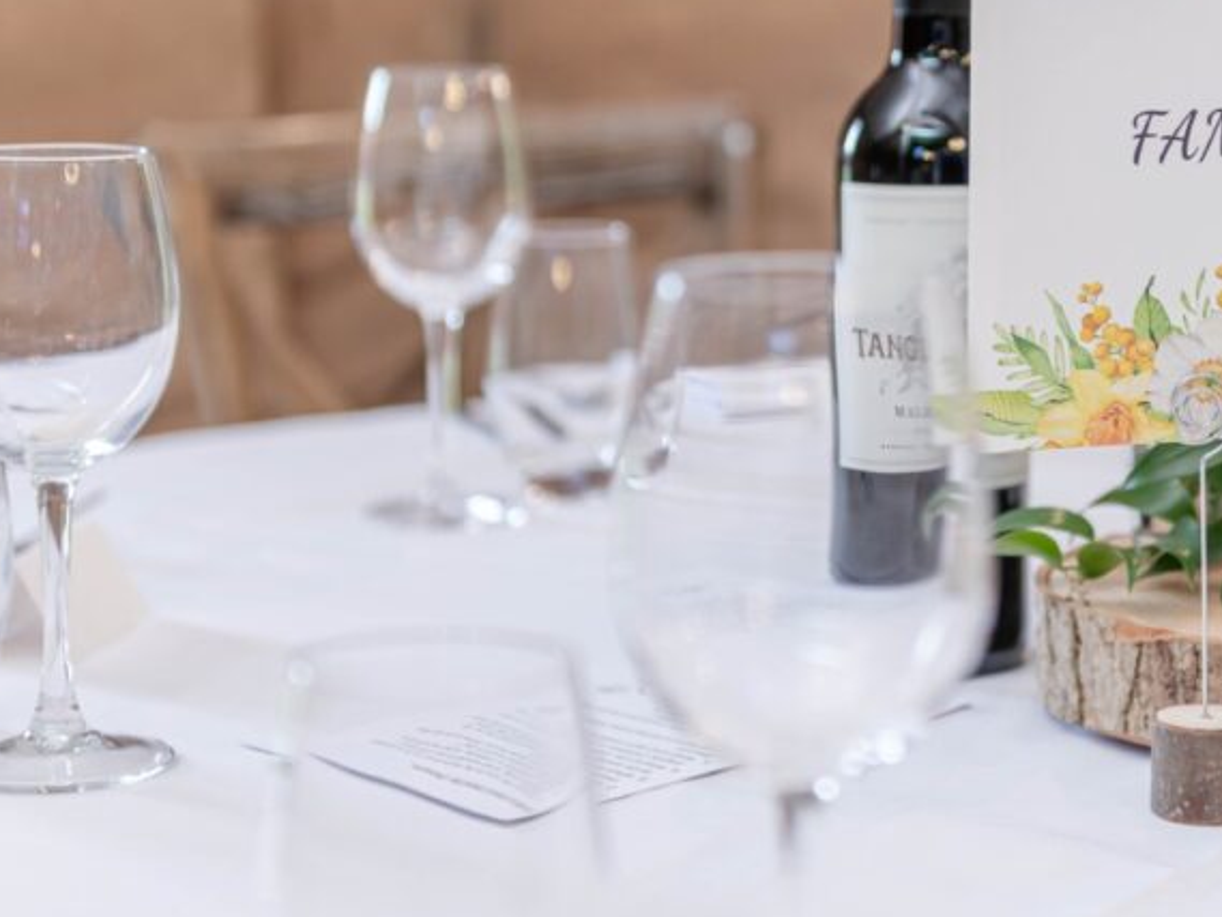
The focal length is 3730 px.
> Tell me how far into the scene the wine bottle at (905, 254) sits, measured from the camera. Use m. A rough figure will do.
around 1.3 metres
> Give me the range from the camera to the wine glass at (54, 385). Use m. A rough figure will do.
around 1.3 metres
> whether pixel (553, 456) is farther from the viewer than pixel (879, 668)
Yes or no?
yes
> Pixel (1173, 129) is how far from the camera? Use m. A rough figure will do.
around 1.3 metres
> In this picture, how far from the camera is pixel (879, 258)? Use m. A rough figure will do.
around 1.3 metres
> Kindly provide the distance between the wine bottle at (905, 254) and the wine glass at (54, 385). Use m. A rough figure will do.
around 0.3 metres
